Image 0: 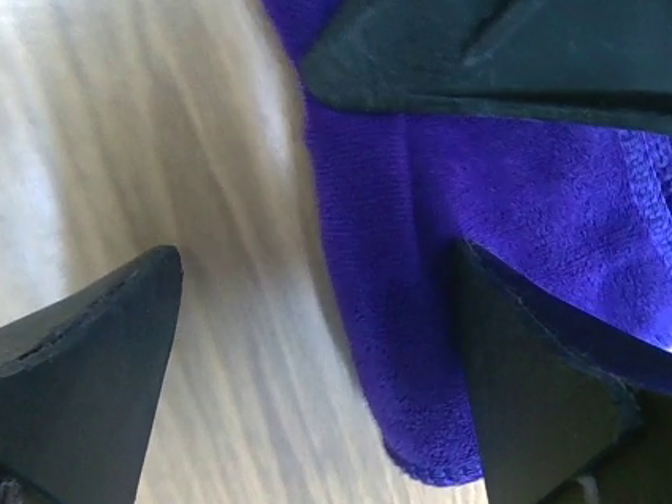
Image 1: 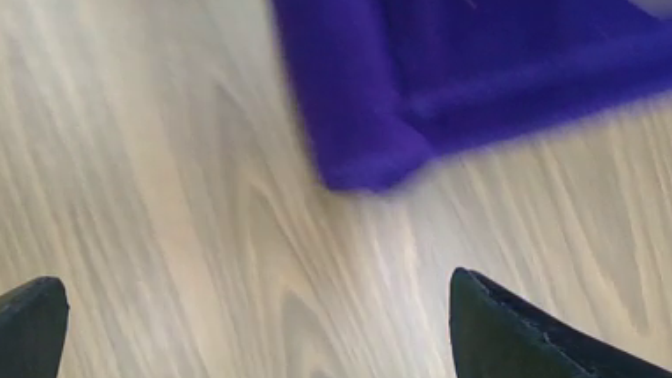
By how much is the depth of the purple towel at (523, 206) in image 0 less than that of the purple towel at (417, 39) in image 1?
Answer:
117 millimetres
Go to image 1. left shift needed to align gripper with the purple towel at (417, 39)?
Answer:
no
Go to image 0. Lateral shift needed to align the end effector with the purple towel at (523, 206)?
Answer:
right: 51 millimetres
